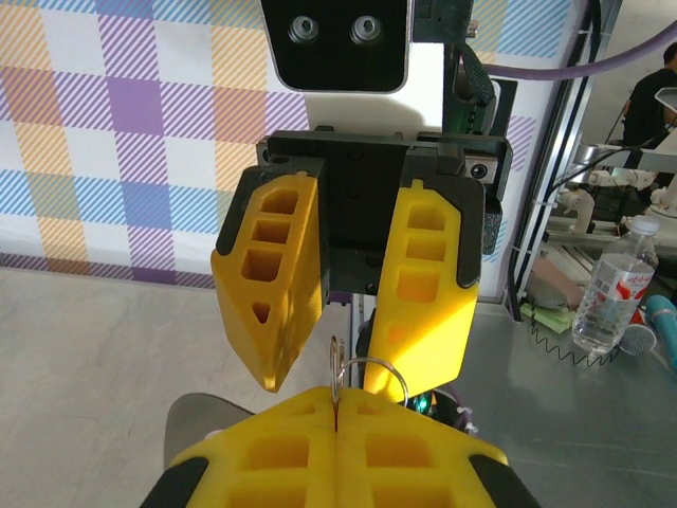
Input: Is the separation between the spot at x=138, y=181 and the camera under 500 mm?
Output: no
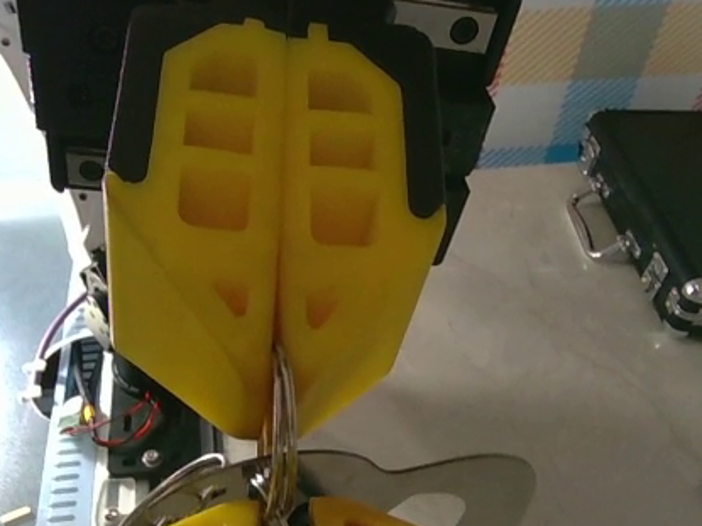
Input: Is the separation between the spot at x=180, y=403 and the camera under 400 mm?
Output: no
